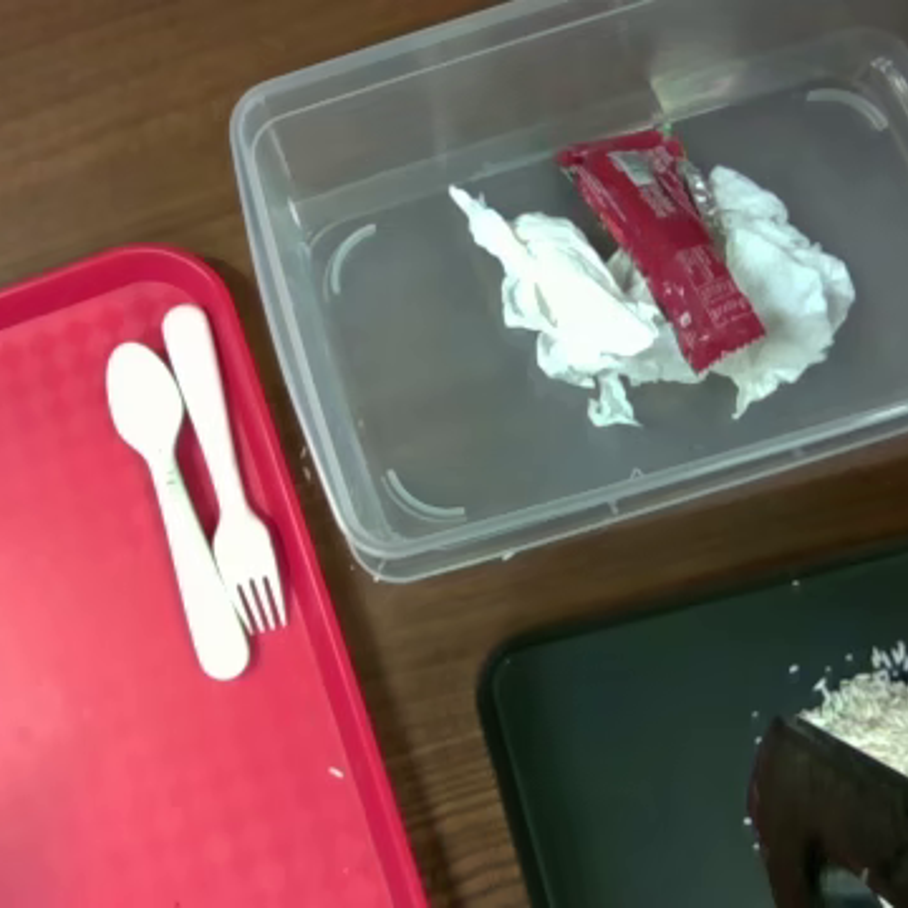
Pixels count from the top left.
In a 1x2 grid whose cells are indexed by decreasing x, which cell contains the red sauce packet near (662, 240), column 0 or column 1? Format: JSON
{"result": "column 0"}
To separate the white spoon near (167, 480) from the red sauce packet near (662, 240) by inserting the gripper between them, on which side of the red sauce packet near (662, 240) does it enter in the image, left or right? Format: JSON
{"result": "left"}
Would a gripper nudging the white spoon near (167, 480) straight to the image's closest side edge push it left or right? Format: JSON
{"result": "left"}
